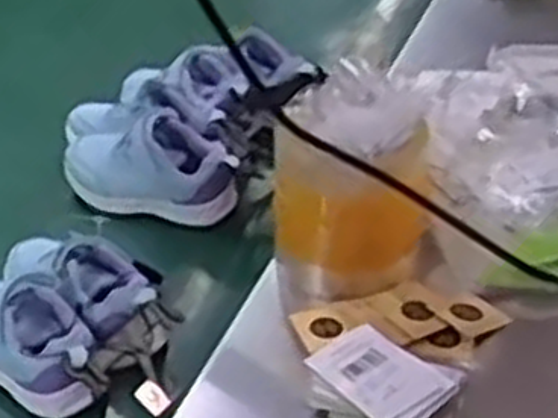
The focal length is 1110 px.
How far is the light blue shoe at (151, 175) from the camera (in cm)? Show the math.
Opposite edges: (63, 153), (238, 182)
Physical size across the view ~ 15.3 cm
Apparent size = sqrt((238 - 63)**2 + (182 - 153)**2) = 177 px
Distance = focal length * physical size / apparent size = 1110 * 15.3 / 177 = 95.9 cm
